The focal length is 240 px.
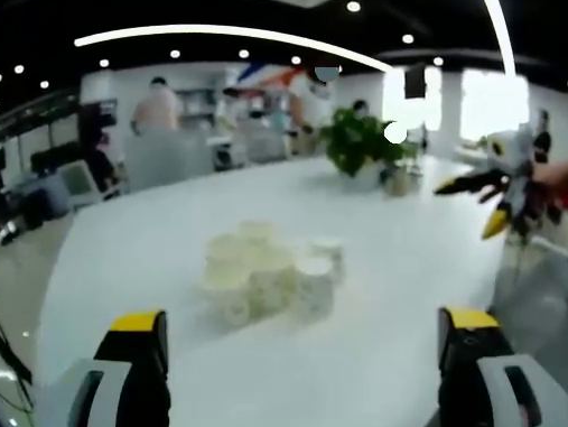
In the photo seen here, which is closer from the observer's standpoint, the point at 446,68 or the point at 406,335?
the point at 406,335

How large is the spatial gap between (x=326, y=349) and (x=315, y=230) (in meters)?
0.342

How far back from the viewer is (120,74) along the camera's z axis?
344.5cm

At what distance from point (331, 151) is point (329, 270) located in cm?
65.5

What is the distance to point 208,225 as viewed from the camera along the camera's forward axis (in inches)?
24.70

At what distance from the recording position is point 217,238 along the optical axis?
15.43 inches

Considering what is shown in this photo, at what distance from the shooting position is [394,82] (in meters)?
4.778

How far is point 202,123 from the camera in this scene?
4.721 meters

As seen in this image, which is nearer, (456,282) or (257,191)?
(456,282)

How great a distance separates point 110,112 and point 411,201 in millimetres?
3219

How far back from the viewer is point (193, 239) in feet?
1.825

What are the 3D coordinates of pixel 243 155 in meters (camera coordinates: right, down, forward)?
(-0.466, -0.667, 2.665)

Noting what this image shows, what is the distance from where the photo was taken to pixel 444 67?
3.743m

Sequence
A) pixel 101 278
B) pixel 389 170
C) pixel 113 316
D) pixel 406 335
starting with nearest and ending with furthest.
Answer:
pixel 406 335 → pixel 113 316 → pixel 101 278 → pixel 389 170

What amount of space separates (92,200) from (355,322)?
210.3 centimetres

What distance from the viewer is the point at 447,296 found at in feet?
1.064

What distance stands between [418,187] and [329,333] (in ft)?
2.434

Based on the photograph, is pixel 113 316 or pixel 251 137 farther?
pixel 251 137

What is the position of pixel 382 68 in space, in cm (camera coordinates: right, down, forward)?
(243.4, -363.8, 482.5)

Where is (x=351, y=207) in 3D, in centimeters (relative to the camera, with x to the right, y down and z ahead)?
(20.6, -1.7, 71.2)

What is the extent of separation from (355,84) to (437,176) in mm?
5781

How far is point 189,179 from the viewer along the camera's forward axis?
3.671ft

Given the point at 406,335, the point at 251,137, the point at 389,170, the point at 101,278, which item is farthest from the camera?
the point at 251,137
